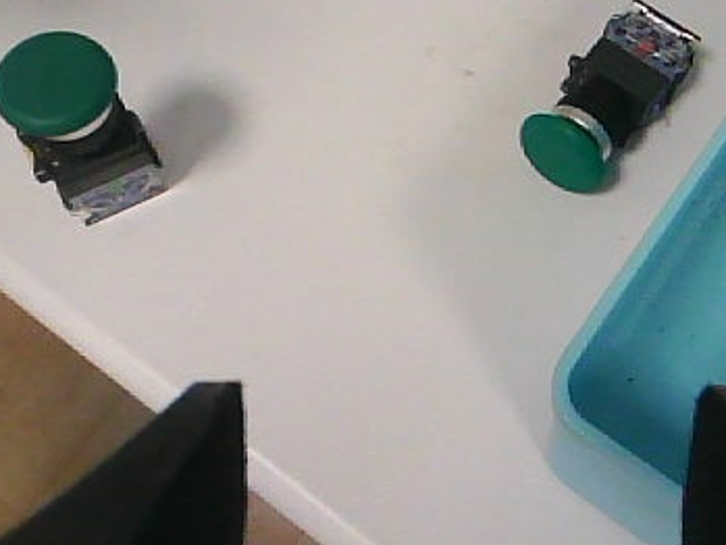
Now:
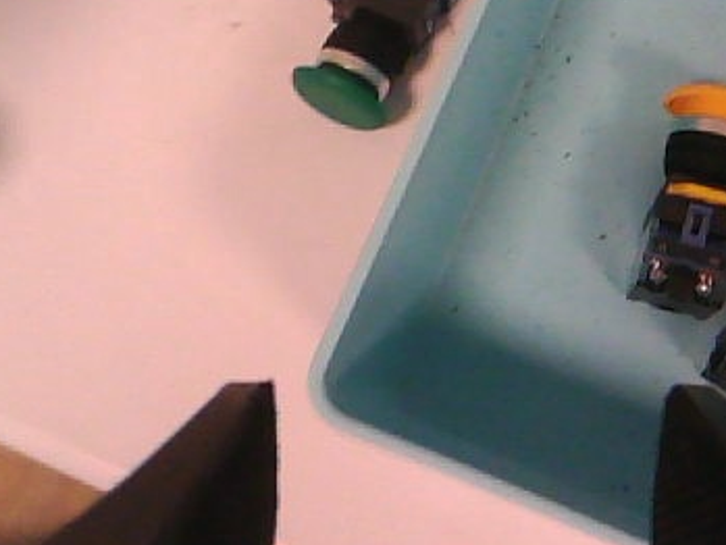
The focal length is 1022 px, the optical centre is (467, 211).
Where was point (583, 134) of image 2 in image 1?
out of view
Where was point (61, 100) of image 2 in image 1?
[294, 103]
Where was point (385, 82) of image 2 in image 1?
[609, 149]
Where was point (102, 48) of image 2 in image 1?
[341, 67]
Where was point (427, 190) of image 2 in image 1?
[670, 236]
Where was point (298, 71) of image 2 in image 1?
[533, 119]
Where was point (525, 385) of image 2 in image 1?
hidden
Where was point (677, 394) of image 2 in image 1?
on the gripper
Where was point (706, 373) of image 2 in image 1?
out of view
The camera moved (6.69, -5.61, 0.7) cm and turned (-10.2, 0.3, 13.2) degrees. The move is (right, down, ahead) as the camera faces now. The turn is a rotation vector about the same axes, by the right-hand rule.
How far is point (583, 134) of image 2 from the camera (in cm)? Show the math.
Same point in image 1: out of view, so can't triangulate
Depth by eye ≈ 38.6 cm
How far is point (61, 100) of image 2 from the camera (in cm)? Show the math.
Same point in image 1: (294, 103)
Lens distortion: small
Without the rotation = (294, 103) rotated by (10.2, -0.3, -13.2) degrees = (241, -40)
Shift in x = 241 − 61 = 180 px
Pixels from centre = 241 − 467 = -226 px
Depth = (focal length × move right − pixels from centre × move ahead) / shift = (1022 × 6.69 − (-226) × 0.7) / 180 = (6837.18 − (-158.2)) / 180 = 6995.38 / 180 = 38.9 cm
